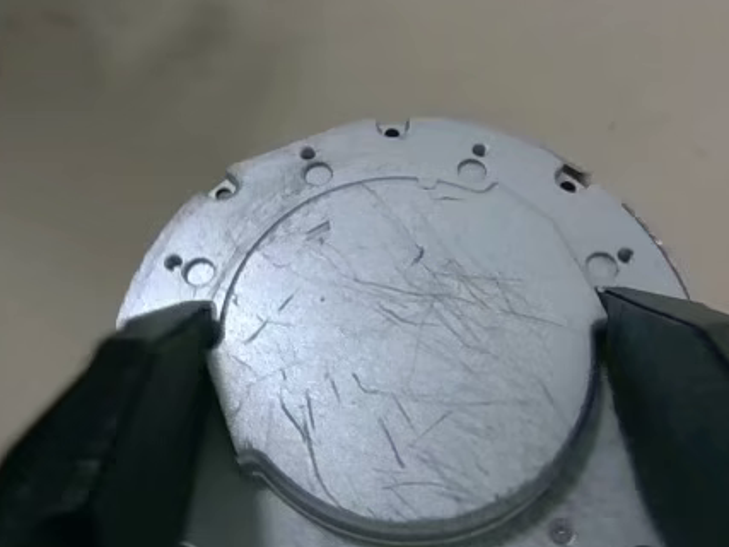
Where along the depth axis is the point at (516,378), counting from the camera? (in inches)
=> 4 inches from the camera.
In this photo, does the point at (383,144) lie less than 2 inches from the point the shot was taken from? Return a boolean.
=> false
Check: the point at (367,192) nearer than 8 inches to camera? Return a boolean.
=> true
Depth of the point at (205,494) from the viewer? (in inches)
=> I'd estimate 4 inches.
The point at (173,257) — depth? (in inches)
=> I'd estimate 4 inches.
